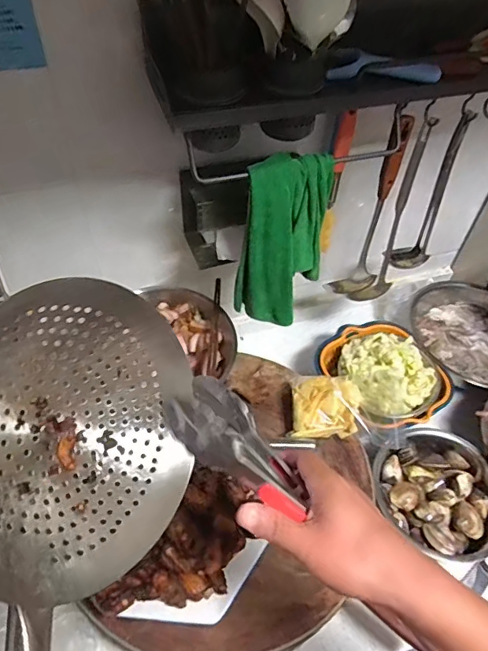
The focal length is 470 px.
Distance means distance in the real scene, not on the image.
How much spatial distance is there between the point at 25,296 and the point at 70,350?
0.298 feet

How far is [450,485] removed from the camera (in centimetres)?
73.9

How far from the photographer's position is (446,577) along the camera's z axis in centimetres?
35.5

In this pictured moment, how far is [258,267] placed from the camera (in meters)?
0.638

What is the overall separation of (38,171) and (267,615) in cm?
63.3

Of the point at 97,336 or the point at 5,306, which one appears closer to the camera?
the point at 5,306

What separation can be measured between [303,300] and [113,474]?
656 mm

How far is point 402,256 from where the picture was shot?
2.703 feet

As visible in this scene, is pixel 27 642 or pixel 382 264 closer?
pixel 27 642

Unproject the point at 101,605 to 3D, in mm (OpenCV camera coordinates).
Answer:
(-169, 331, 558)

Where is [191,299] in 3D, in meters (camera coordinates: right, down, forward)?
(-0.092, -0.047, 0.833)

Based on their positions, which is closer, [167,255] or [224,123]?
[224,123]

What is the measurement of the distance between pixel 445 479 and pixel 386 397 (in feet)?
0.529

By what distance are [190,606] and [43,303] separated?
0.411m

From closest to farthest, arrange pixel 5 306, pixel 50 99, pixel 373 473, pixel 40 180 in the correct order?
1. pixel 5 306
2. pixel 50 99
3. pixel 40 180
4. pixel 373 473

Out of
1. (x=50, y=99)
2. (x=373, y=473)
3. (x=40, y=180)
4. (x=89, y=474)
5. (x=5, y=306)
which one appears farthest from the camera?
(x=373, y=473)

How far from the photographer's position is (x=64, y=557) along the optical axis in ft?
1.425

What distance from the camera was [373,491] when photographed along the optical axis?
696 mm

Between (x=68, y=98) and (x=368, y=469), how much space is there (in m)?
0.650

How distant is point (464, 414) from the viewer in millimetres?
860

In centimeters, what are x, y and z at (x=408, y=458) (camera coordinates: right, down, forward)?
(26.4, 21.3, 76.0)

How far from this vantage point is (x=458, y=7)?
0.602 metres

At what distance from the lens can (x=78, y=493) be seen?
0.483 metres
